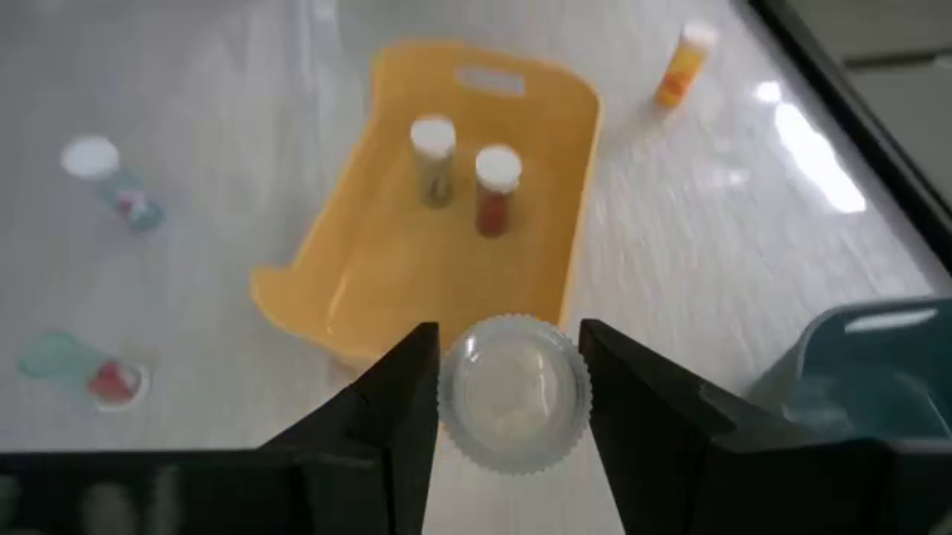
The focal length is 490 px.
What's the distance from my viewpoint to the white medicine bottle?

about 0.088 metres

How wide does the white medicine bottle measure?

about 0.028 metres

